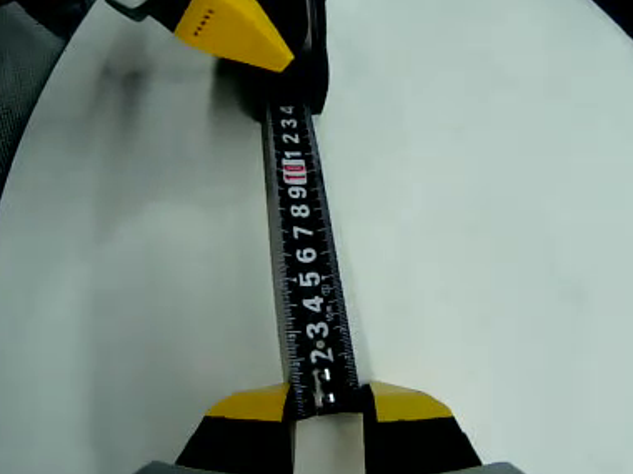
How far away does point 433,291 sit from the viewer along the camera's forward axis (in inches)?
5.58

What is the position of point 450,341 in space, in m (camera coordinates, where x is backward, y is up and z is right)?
(-0.133, -0.043, 0.055)

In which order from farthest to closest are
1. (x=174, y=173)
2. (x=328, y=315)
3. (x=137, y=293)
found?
(x=174, y=173), (x=137, y=293), (x=328, y=315)

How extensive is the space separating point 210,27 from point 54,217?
0.465ft

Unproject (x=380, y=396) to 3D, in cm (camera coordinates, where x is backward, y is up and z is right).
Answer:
(-9.6, -4.7, 1.9)

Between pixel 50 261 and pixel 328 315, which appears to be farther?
pixel 50 261

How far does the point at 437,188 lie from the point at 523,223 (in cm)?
4.8

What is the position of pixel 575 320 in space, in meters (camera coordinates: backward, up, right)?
(-0.131, -0.041, 0.122)

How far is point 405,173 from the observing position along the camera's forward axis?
165mm

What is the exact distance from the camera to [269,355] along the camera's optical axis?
0.135 meters

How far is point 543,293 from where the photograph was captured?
0.138m

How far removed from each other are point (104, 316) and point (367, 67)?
0.657ft

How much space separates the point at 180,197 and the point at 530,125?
0.200 m

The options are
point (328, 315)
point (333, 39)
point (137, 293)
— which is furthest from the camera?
point (333, 39)

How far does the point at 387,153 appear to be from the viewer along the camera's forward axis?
169 millimetres

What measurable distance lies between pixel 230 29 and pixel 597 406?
0.234 m

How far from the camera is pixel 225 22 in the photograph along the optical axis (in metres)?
0.117

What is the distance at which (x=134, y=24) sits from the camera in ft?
0.789

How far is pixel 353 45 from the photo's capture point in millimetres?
204

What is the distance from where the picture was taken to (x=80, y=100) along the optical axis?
20.4cm

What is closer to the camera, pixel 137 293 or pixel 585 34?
pixel 137 293

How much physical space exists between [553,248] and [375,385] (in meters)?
0.113

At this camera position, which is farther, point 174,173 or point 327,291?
point 174,173
